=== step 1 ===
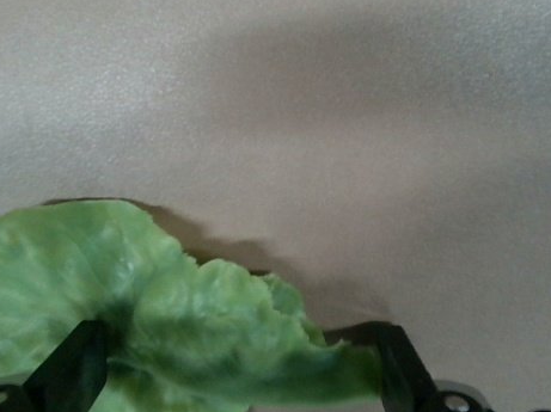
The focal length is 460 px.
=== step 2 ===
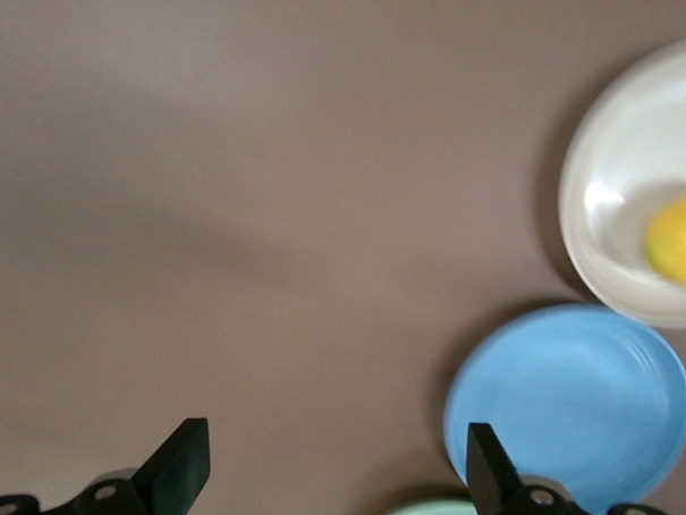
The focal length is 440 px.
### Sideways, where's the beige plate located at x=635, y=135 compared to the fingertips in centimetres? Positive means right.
19.9

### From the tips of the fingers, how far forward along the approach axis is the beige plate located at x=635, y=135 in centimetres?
15.5

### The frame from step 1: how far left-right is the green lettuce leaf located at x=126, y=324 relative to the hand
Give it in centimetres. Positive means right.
-3.3

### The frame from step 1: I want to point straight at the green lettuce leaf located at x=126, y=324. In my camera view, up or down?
up

